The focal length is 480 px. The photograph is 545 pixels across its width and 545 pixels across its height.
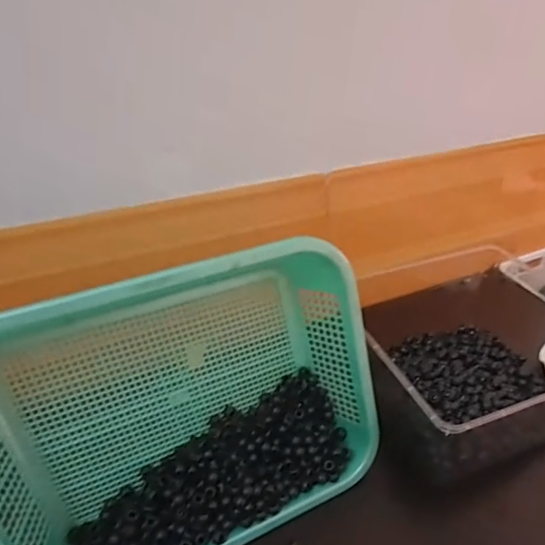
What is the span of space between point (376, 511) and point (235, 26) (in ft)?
2.020

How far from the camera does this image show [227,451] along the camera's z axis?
1.759 ft

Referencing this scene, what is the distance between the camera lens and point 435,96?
2.607 feet

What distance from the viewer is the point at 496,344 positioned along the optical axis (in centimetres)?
70.3

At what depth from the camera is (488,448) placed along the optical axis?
0.504 m

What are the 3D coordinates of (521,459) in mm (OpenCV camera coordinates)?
(327, 245, 549)

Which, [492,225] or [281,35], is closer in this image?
[281,35]

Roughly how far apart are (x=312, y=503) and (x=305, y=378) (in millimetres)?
152

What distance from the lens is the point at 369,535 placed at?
1.660ft

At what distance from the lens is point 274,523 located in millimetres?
495

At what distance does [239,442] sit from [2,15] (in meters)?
0.472

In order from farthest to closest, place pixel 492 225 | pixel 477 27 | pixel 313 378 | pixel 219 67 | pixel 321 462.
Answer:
1. pixel 492 225
2. pixel 477 27
3. pixel 219 67
4. pixel 313 378
5. pixel 321 462

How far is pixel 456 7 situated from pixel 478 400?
22.25 inches

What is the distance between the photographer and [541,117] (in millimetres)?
847

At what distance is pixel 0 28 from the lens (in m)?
0.546

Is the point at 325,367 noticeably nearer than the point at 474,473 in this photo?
No

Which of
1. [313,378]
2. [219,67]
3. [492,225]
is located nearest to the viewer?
[313,378]

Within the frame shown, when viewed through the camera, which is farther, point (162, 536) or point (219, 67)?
point (219, 67)

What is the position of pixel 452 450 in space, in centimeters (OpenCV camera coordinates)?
(20.7, 20.5, 49.6)

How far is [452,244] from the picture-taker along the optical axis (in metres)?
0.919

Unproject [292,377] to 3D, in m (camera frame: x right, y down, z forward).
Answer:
(0.027, 0.136, 0.585)

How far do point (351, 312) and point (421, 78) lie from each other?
45.2 cm
